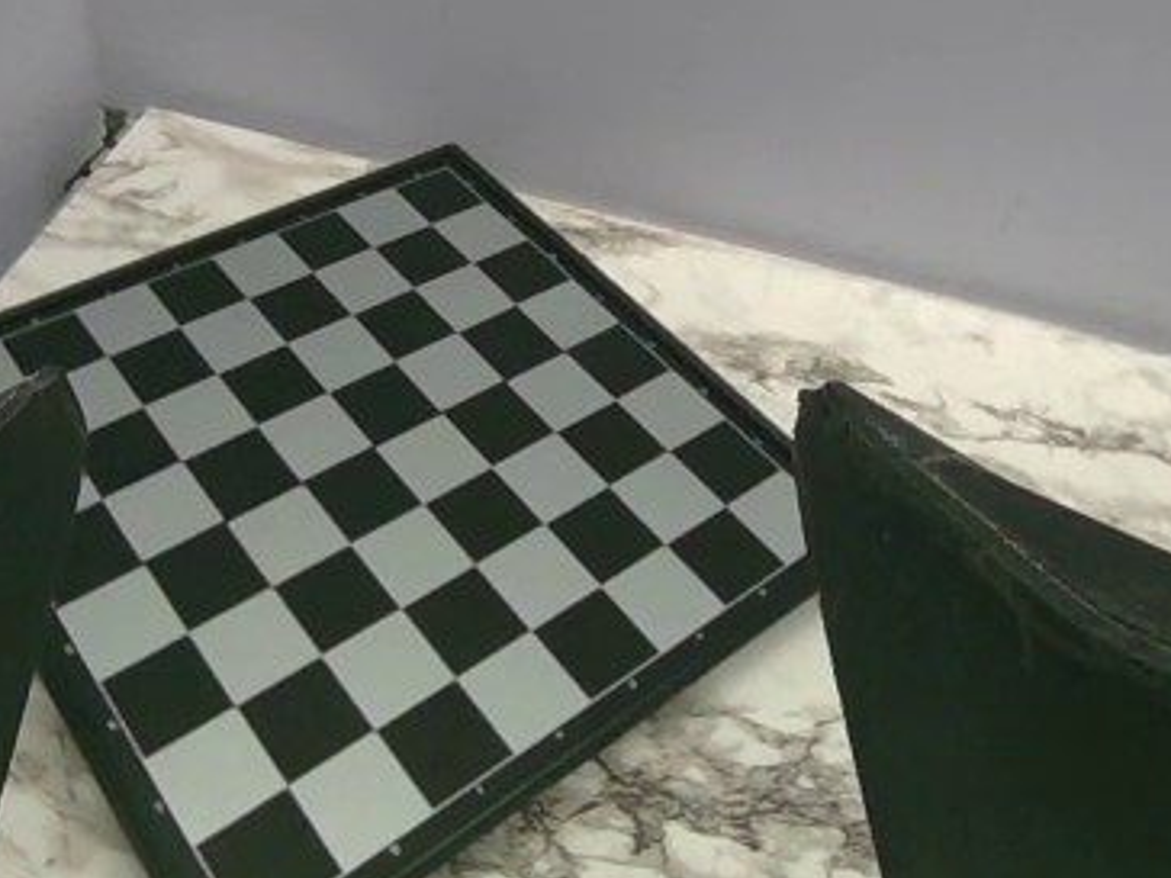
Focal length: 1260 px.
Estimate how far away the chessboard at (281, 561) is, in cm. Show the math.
Physical size: about 31.1 cm
Edge pixels: (49, 689), (678, 344)
Apparent size = sqrt((678 - 49)^2 + (689 - 344)^2) = 717 px
Depth = focal length * physical size / apparent size = 1260 * 31.1 / 717 = 54.7 cm
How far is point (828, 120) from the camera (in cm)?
64.4
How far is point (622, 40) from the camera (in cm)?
64.9
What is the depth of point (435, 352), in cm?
58.5
